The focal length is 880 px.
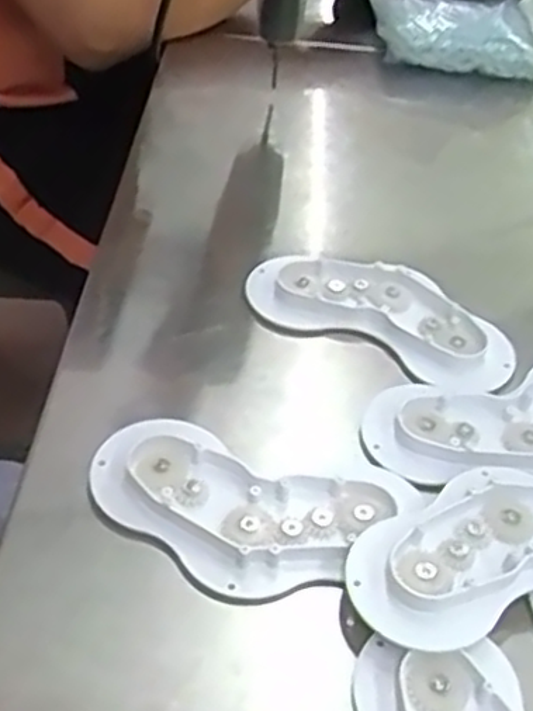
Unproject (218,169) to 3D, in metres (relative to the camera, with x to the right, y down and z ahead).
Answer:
(-0.033, -0.130, 0.620)

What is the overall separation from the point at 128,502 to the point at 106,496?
1.3 cm

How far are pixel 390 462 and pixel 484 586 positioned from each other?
0.083m

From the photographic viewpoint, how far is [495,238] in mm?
655

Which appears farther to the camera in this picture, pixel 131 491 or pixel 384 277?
pixel 384 277

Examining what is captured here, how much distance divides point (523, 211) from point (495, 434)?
0.827 feet

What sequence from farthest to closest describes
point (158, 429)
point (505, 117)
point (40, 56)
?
point (40, 56)
point (505, 117)
point (158, 429)

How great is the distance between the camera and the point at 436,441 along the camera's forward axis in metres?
0.415

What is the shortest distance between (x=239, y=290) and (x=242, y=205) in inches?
3.59

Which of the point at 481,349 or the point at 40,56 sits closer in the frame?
the point at 481,349

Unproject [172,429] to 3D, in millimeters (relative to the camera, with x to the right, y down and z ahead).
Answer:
(-44, 35, 412)

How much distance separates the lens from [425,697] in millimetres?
325

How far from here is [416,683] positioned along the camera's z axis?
327 mm

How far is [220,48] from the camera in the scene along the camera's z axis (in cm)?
69.8

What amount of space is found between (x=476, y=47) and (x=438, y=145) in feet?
0.270

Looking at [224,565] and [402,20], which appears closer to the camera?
[224,565]

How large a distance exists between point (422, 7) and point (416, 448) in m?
0.415

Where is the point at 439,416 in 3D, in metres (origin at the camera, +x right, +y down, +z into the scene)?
(0.085, 0.030, 0.429)

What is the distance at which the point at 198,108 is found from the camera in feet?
2.171

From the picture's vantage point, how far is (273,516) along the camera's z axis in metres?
0.386

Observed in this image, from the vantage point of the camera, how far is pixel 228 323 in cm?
47.9

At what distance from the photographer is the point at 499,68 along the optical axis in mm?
681

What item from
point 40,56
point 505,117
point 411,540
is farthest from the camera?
point 40,56
